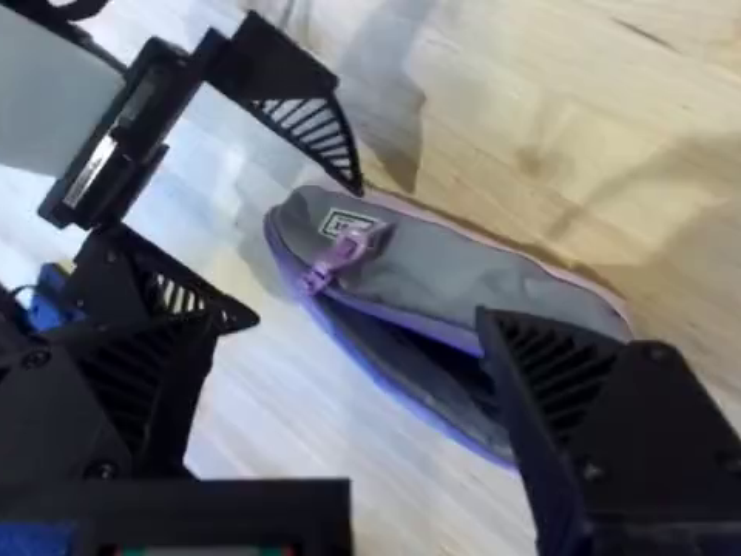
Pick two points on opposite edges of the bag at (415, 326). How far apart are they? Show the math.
Real size ≈ 10.0 cm
Edges: (379, 384), (473, 237)
Size in pixels = √((473 - 379)² + (384 - 237)²) = 174 px
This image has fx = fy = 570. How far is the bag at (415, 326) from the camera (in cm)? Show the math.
Distance = focal length × real size / size in pixels = 570 × 10.0 / 174 = 32.8 cm
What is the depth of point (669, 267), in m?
0.303
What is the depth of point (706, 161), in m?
0.288
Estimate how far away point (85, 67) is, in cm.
23.9
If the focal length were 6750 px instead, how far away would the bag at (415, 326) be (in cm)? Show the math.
Distance = focal length × real size / size in pixels = 6750 × 10.0 / 174 = 387.9 cm
